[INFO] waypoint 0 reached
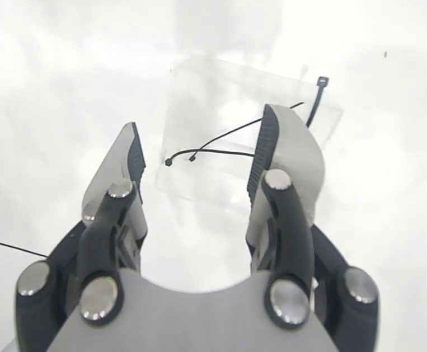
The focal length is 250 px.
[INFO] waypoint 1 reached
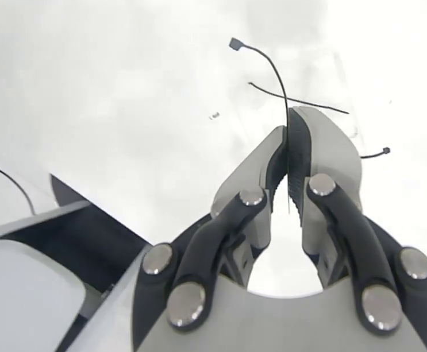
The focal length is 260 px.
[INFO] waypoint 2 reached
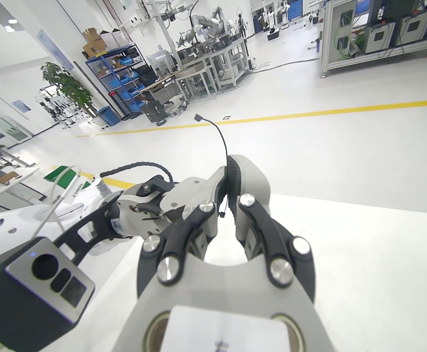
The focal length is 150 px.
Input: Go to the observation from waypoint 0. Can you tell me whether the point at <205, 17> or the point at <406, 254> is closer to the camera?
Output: the point at <205, 17>
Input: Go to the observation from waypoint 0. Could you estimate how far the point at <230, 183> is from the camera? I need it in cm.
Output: approx. 21 centimeters
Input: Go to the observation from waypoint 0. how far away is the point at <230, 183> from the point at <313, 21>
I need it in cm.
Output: approx. 13 centimeters
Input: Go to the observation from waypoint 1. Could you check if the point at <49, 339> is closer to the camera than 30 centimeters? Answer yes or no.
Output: no
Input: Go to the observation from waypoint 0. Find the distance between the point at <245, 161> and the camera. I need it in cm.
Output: approx. 20 centimeters
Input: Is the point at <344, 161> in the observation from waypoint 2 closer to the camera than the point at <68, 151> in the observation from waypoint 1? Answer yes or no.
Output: no
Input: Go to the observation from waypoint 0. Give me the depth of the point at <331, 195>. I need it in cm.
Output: approx. 20 centimeters
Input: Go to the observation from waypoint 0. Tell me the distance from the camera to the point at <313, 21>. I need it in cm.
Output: approx. 14 centimeters
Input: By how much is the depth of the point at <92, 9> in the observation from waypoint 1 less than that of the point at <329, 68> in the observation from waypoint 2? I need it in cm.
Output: 211 centimeters
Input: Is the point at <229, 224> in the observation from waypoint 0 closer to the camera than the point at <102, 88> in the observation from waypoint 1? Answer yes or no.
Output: yes
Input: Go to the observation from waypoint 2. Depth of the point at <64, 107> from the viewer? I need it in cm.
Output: approx. 579 centimeters
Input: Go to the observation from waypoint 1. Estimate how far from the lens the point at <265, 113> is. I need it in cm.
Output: approx. 24 centimeters
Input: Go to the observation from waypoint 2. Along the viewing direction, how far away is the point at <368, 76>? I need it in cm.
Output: approx. 205 centimeters
